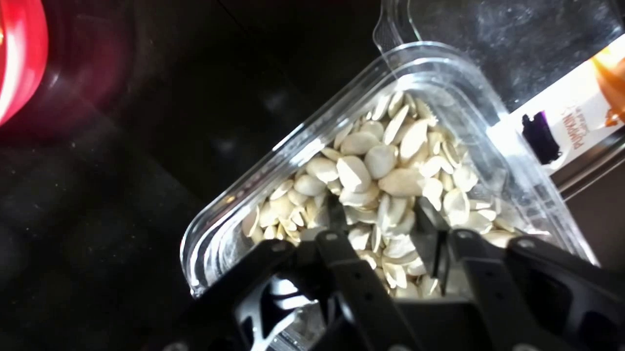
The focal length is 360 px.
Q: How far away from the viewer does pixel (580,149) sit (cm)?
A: Approximately 21.7 centimetres
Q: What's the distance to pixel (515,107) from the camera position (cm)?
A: Approximately 20.2 centimetres
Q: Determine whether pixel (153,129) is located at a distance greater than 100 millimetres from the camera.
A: Yes
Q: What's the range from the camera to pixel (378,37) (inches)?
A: Approximately 7.2 inches
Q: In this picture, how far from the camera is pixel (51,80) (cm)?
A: Approximately 17.1 centimetres
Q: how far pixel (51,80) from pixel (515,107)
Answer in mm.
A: Approximately 241 millimetres
